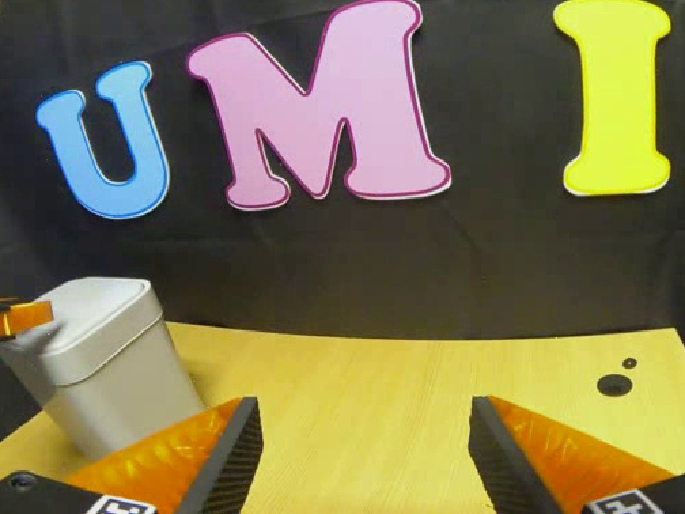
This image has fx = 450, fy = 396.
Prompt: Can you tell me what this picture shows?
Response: A gripper's two open fingers reach over a wooden table with a light grey lidded bin, in front of a black backdrop decorated with big colorful letters.

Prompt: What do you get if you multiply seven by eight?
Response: Fifty-six

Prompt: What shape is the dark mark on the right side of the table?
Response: Round, like an oval

Prompt: How far is the garbage bin at (98,381) from where the picture was taken? Reply in plain English.
Response: The garbage bin at (98,381) is at a depth of 471 millimetres.

Prompt: For this photo, is the spot at pixel (16,241) or the spot at pixel (36,378) closer to the camera? Reply in plain English.
Response: The spot at pixel (16,241) and the spot at pixel (36,378) differ in depth, and the closer of them is the spot at pixel (36,378).

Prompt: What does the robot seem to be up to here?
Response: It seems to be handling the lidded container on the left, with something orange touching its lid.

